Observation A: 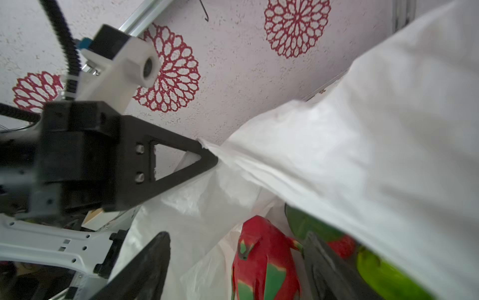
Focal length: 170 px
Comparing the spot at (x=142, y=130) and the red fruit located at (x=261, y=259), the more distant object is the red fruit located at (x=261, y=259).
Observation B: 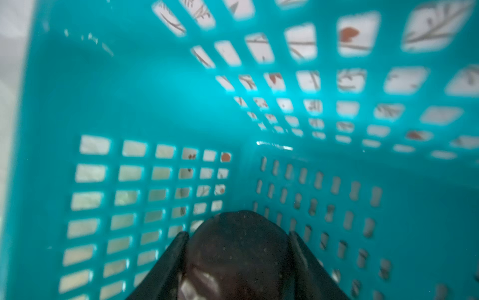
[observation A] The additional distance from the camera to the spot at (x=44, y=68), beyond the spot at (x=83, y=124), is 291 mm.
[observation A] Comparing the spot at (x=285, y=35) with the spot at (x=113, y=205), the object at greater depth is the spot at (x=285, y=35).
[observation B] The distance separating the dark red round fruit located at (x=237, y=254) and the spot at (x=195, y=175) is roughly 49 mm.
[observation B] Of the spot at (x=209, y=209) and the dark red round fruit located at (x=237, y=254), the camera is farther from the spot at (x=209, y=209).
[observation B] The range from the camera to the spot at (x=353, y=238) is 88 mm.
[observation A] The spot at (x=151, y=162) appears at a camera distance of 141 mm.
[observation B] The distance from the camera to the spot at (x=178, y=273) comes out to 79 mm.
